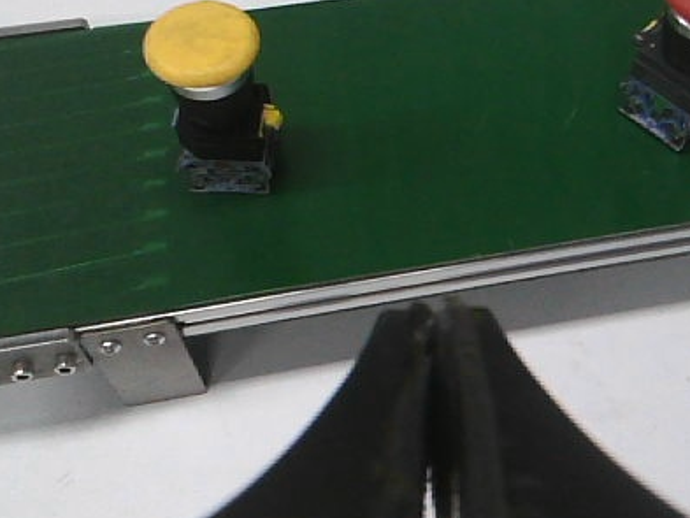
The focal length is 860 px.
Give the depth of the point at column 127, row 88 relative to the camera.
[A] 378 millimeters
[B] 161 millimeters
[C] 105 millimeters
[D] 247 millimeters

A

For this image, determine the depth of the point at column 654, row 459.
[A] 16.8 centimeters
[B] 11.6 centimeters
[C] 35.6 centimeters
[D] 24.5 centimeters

C

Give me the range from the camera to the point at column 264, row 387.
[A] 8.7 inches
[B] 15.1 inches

B

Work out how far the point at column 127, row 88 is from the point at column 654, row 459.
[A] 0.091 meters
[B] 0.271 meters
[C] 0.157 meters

B

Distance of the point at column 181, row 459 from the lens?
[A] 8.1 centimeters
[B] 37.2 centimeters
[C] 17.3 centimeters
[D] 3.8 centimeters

B

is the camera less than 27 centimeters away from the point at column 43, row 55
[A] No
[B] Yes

A

